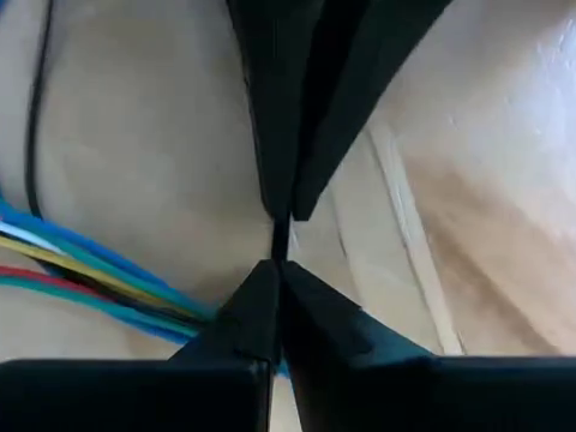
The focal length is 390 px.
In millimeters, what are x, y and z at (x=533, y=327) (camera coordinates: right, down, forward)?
(68, 31, 116)

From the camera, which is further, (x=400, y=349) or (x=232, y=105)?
(x=232, y=105)

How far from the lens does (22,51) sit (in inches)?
3.78

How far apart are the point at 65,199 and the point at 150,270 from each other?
0.098ft

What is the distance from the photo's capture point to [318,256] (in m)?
0.107

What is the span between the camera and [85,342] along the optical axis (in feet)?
0.332

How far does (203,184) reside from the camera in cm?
10.3

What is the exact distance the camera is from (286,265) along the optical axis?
3.92 inches

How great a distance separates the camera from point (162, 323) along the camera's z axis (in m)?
0.101

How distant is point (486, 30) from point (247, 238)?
0.085 metres

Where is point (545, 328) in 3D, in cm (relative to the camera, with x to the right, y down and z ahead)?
(7.2, 3.2, 11.6)

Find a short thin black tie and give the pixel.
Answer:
(277, 240)

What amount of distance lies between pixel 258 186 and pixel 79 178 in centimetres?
4.8

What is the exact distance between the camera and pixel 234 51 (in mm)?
102

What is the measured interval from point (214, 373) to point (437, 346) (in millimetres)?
95

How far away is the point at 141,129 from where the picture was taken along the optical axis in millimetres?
101

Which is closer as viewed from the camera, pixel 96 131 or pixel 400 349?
pixel 400 349

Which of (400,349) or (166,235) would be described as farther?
(166,235)
